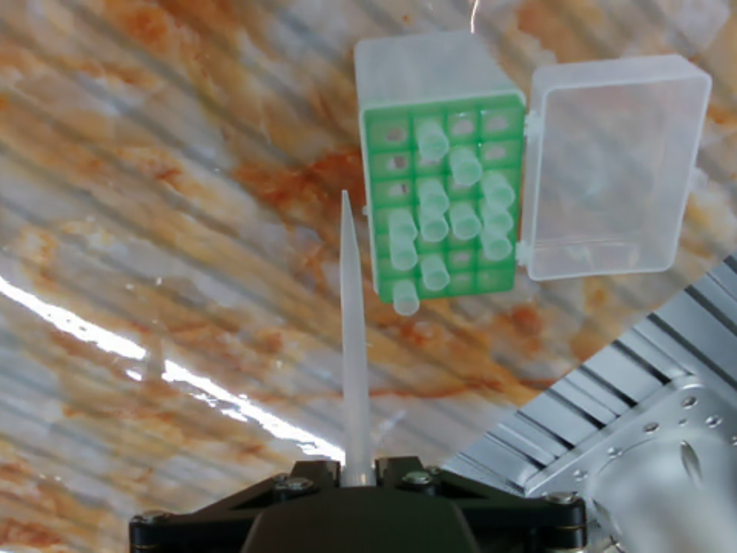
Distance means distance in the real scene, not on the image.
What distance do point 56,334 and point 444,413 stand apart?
369 millimetres

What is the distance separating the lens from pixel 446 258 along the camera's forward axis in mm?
411

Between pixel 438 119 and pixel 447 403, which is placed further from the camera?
pixel 447 403

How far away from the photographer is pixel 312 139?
20.11 inches

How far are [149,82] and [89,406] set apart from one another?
329mm

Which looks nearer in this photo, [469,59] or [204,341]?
[469,59]

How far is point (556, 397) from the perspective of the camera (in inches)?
27.35

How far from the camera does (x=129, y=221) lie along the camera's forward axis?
1.769ft

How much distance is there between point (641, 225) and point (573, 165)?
6.9 cm

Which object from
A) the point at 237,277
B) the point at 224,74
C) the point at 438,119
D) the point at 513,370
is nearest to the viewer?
the point at 438,119

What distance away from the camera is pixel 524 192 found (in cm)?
41.3

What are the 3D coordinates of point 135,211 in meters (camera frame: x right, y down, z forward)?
(-0.179, -0.050, 0.534)

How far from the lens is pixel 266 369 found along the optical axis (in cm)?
64.1

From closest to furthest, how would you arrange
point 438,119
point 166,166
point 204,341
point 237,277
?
point 438,119 → point 166,166 → point 237,277 → point 204,341

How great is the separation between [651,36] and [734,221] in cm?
18.9

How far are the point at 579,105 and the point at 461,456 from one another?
0.450m

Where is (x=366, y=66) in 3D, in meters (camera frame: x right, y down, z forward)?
(-0.001, -0.128, 0.427)

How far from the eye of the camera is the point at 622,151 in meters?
0.415

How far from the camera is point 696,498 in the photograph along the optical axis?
673mm

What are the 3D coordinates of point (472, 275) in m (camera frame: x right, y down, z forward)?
(0.063, 0.000, 0.422)

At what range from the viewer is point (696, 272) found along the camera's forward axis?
0.610 metres

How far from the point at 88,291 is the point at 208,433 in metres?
0.196

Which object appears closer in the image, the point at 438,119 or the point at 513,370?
the point at 438,119
